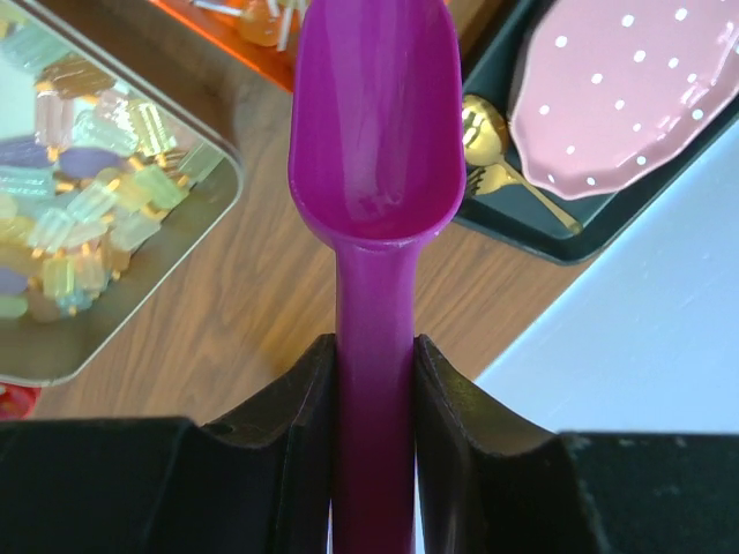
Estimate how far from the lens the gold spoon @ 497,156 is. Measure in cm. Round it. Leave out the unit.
31
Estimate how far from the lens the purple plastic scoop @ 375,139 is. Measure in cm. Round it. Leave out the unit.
13
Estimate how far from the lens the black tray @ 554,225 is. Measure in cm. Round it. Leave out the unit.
40
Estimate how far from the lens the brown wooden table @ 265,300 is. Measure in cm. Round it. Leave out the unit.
35
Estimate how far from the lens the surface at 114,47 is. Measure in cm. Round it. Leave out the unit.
17
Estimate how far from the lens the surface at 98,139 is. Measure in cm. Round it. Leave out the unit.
22
